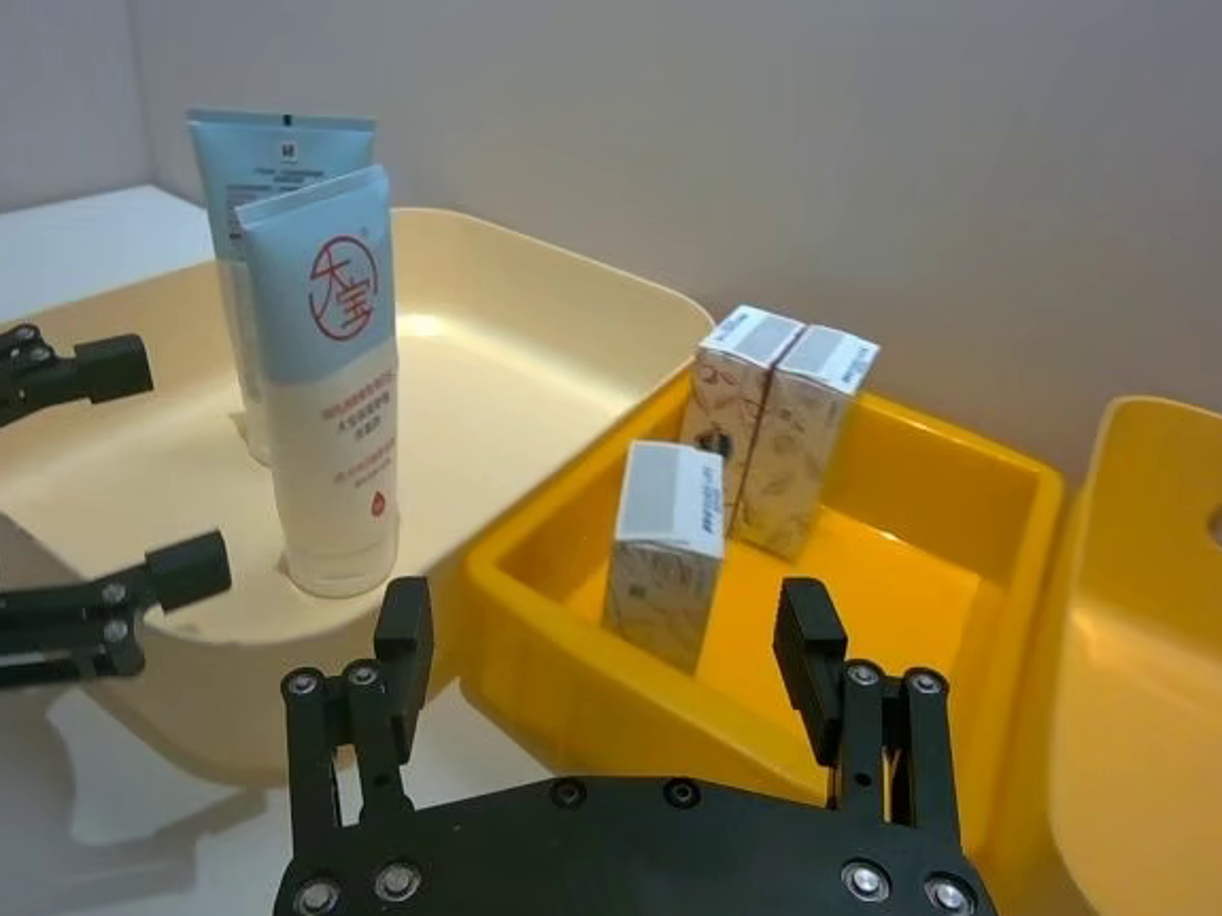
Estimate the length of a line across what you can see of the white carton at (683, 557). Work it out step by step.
True size ≈ 3.3 cm
Opposite edges: (615, 547), (722, 563)
Size in pixels = √((722 − 615)² + (563 − 547)²) = 108 px
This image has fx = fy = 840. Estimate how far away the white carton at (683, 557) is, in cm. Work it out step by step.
Distance = focal length × true size ÷ size in pixels = 840 × 3.3 ÷ 108 = 25.7 cm
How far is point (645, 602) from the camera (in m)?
0.272
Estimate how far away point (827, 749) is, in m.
0.146
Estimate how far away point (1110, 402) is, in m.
0.387
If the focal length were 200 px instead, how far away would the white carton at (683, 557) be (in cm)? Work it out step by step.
Distance = focal length × true size ÷ size in pixels = 200 × 3.3 ÷ 108 = 6.1 cm
